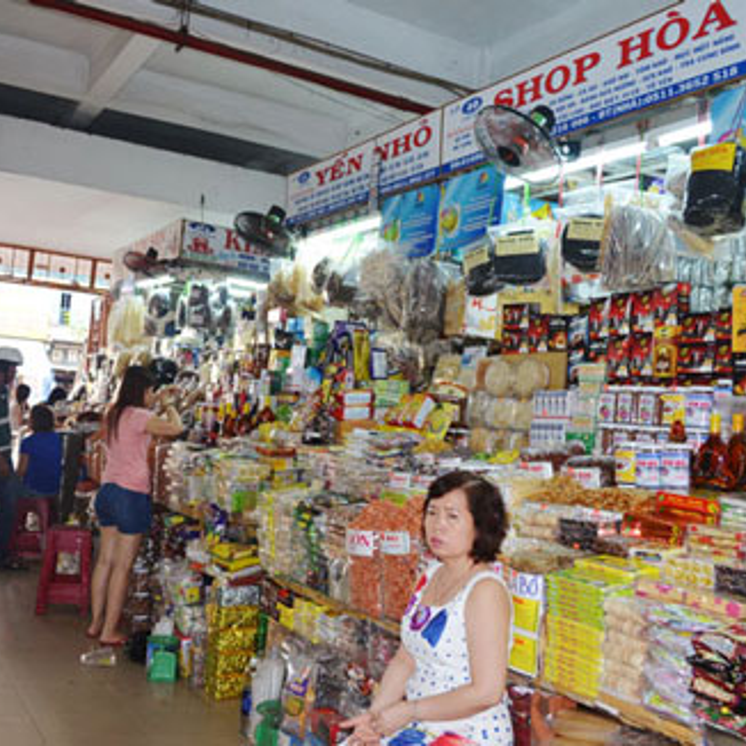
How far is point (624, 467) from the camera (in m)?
2.78
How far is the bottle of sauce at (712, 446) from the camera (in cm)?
272.5
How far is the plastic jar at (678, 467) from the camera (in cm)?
267.6
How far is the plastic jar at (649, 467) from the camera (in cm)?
271.5
